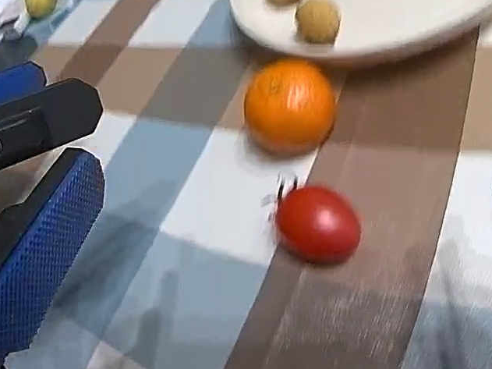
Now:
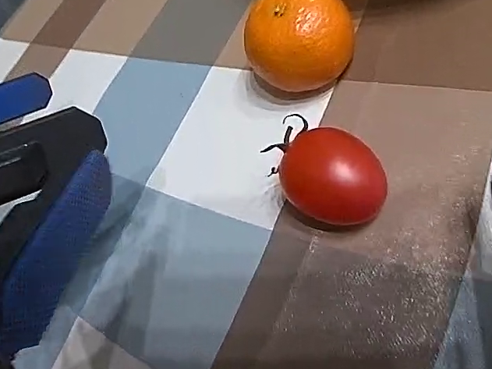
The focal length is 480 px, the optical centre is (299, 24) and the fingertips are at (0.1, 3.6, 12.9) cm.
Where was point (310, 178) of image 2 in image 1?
[299, 223]
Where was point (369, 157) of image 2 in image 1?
[347, 207]
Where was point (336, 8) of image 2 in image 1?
[320, 82]
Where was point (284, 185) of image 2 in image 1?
[279, 228]
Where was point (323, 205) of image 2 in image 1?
[310, 245]
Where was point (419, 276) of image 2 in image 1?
[387, 301]
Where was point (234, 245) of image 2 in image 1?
[237, 276]
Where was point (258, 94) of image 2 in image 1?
[255, 155]
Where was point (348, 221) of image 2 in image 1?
[330, 258]
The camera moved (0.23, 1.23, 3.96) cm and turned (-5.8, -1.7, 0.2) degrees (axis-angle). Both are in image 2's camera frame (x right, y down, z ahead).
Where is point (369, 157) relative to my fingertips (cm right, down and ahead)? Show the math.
Same point in image 1: (347, 207)
Lens distortion: too large to triangulate
Estimated depth ≈ 14.4 cm
Right of the camera = (x - centre x) * depth / focal length = (369 - 299) * 14.4 / 480 = 2.1 cm
Down from the camera = (y - centre y) * depth / focal length = (157 - 24) * 14.4 / 480 = 4.0 cm
From the fingertips = (right, down, depth) - fingertips = (2.1, 4.0, 14.4) - (0.1, 3.6, 12.9) = (2.0, 0.4, 1.5) cm
Would the fingertips close on that exact spot? maybe
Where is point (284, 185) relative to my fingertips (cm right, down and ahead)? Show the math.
Same point in image 1: (279, 228)
Lens distortion: too large to triangulate
Estimated depth ≈ 14.5 cm
Right of the camera ≈ -0.5 cm
Down from the camera ≈ 5.1 cm
From the fingertips = (right, down, depth) - fingertips = (-0.5, 5.1, 14.5) - (0.1, 3.6, 12.9) = (-0.6, 1.5, 1.6) cm
Would the fingertips close on that exact spot? maybe
